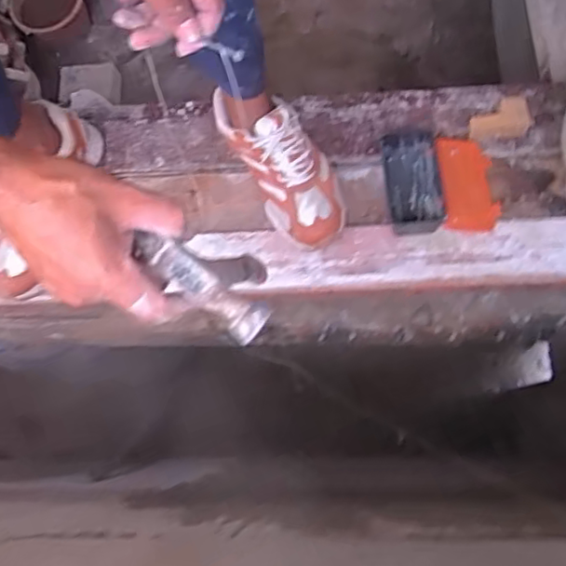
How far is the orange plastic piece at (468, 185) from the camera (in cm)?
87.8
